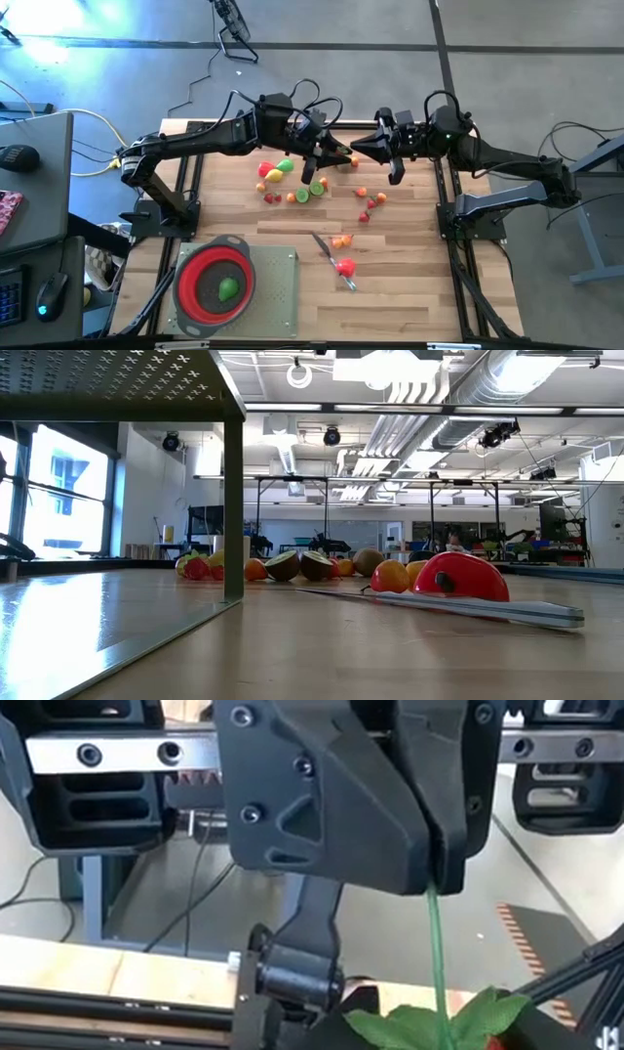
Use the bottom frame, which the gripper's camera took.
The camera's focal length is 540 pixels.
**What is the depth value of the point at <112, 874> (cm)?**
180.4 cm

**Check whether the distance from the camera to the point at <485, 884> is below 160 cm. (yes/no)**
no

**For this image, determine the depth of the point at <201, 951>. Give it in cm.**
206.4 cm

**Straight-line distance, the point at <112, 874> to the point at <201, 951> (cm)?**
44.1 cm

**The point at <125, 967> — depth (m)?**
0.701 m

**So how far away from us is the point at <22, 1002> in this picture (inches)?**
23.7 in

